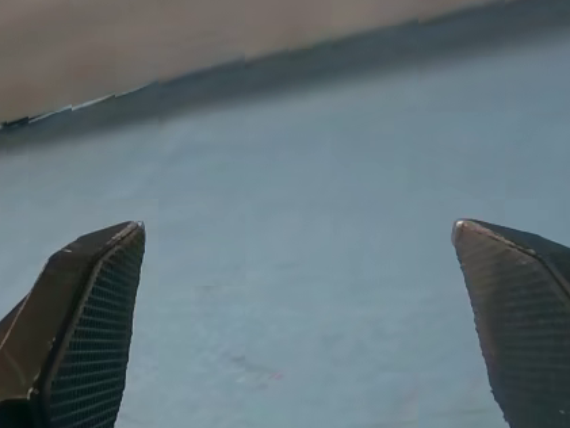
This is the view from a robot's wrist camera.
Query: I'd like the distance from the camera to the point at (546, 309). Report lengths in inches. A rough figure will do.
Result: 3 in
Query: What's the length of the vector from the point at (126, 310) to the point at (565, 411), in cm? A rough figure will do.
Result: 7 cm
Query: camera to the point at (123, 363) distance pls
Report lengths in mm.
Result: 93 mm
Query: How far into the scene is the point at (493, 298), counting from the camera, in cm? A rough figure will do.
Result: 10 cm
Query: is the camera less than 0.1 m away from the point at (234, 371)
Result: No
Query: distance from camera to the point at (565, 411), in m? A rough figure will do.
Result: 0.08 m
